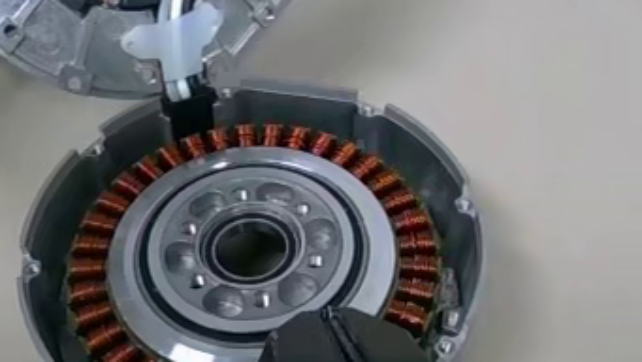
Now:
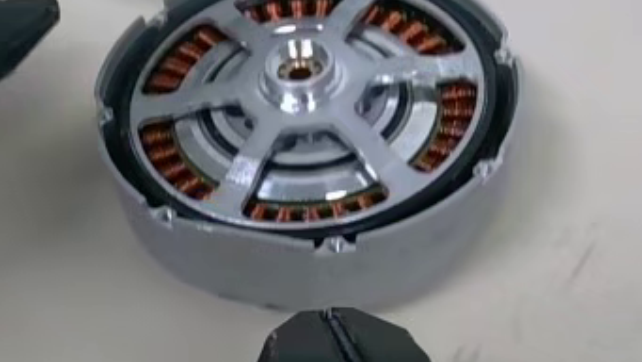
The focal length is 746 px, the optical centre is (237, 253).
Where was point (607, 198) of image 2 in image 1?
[575, 352]
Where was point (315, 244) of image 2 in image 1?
out of view
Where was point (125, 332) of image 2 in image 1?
out of view
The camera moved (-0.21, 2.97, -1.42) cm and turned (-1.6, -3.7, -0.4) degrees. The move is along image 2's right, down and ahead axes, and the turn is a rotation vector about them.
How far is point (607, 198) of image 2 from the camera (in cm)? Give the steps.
Match in image 1: (575, 352)
Lens distortion: small
With the camera's turn undone = (575, 352) rotated by (1.6, 3.7, 0.4) degrees = (633, 336)
Parallax in y = 336 - 198 = 138 px
Pixels from centre = 336 - 253 = 83 px
Depth = (focal length * move down - pixels from centre * move ahead) / parallax = (746 * 2.97 - 83 * (-1.42)) / 138 = (2215.62 - (-117.86)) / 138 = 2333.48 / 138 = 16.9 cm
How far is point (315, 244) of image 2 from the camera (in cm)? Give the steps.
Match in image 1: out of view, so can't triangulate
Depth: about 14.3 cm
